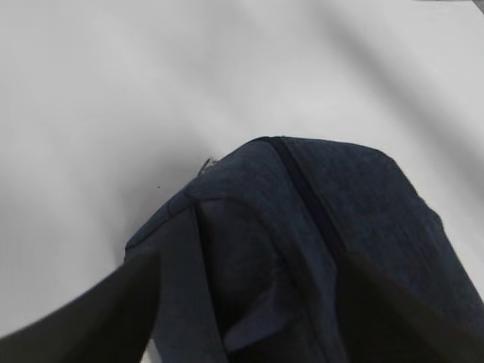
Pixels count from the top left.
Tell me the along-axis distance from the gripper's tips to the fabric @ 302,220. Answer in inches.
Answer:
The fabric @ 302,220 is 1.4 inches ahead.
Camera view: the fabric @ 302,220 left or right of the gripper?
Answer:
right
